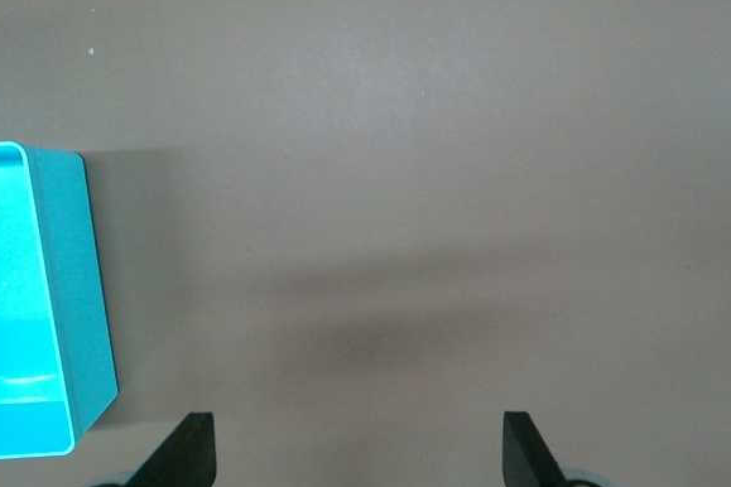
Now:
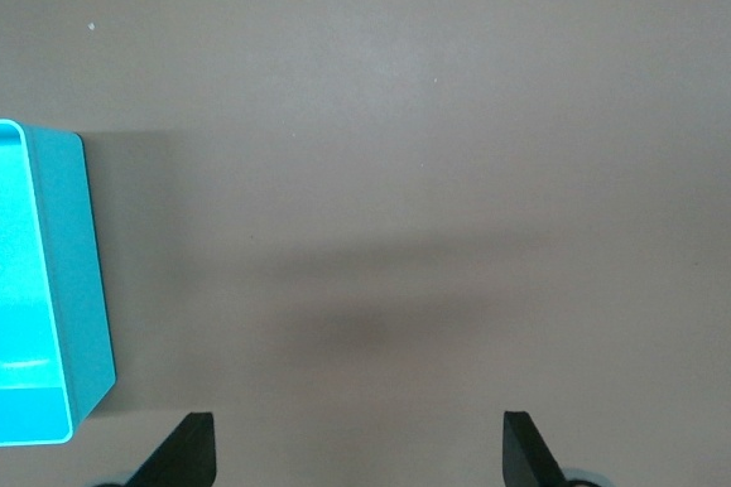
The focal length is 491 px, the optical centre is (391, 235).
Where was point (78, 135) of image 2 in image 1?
[79, 155]
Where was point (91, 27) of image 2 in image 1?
[91, 51]
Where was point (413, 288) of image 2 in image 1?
[407, 296]
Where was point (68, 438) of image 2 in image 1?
[70, 450]
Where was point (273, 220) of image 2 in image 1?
[268, 232]
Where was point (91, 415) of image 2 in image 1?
[93, 428]
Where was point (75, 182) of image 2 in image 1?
[75, 200]
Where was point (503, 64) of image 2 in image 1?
[488, 77]
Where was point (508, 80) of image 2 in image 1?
[493, 91]
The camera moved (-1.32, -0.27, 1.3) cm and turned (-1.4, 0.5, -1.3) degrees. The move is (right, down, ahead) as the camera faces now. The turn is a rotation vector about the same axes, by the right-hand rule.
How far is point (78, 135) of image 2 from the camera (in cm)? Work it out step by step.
In image 1: (79, 155)
Lens distortion: small
Corrected for the turn = (79, 155) rotated by (1.4, -0.5, 1.3) degrees = (74, 135)
Shift in x = 74 - 78 = -4 px, too small to triangulate
Depth ≈ 53.2 cm
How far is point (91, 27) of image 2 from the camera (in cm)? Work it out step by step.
In image 1: (91, 51)
Lens distortion: small
Corrected for the turn = (91, 51) rotated by (1.4, -0.5, 1.3) degrees = (87, 29)
Shift in x = 87 - 91 = -4 px, too small to triangulate
Depth ≈ 51.1 cm
